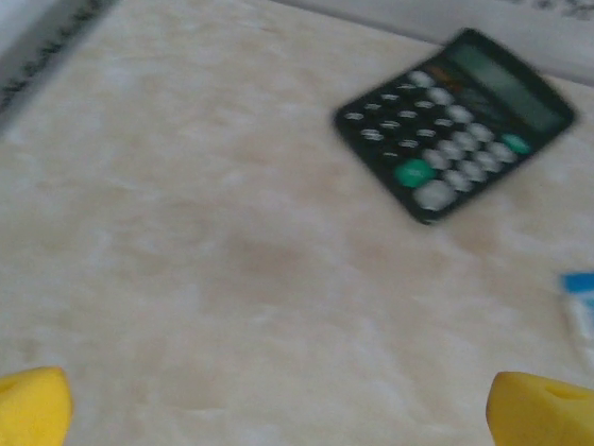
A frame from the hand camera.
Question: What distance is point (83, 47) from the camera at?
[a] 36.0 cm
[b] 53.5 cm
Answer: a

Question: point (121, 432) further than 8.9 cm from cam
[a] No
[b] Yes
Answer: b

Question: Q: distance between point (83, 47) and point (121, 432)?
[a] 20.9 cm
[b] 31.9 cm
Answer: b

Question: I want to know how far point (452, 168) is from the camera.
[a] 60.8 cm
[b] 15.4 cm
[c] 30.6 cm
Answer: c

